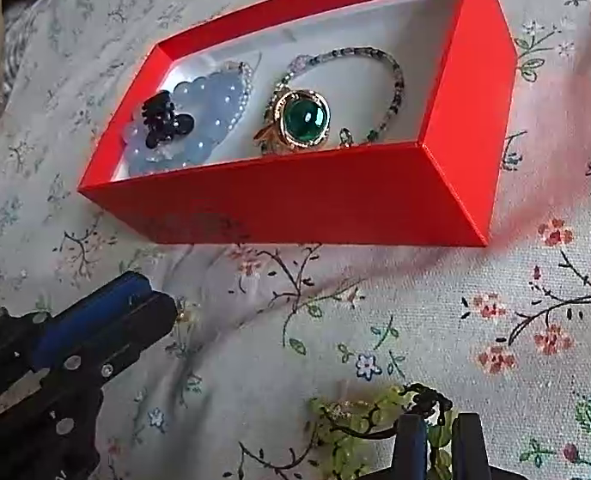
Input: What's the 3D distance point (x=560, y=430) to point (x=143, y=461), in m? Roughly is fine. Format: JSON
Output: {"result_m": 0.17}
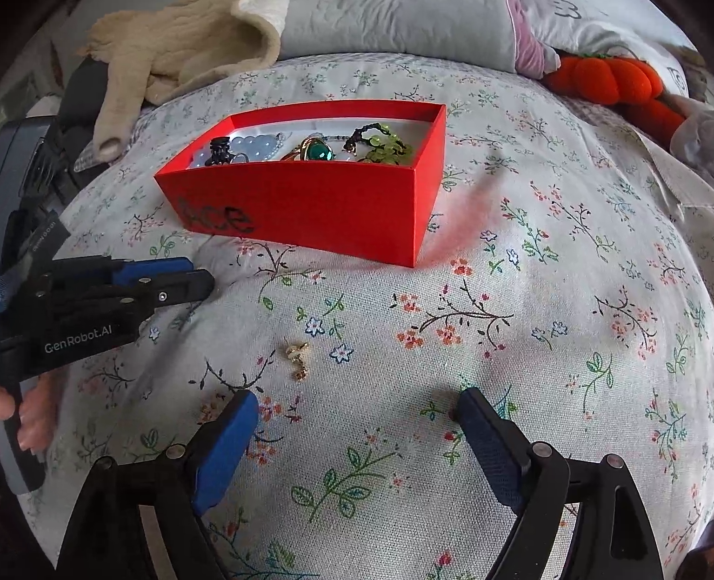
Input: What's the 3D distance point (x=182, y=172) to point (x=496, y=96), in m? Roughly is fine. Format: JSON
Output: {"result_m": 0.38}
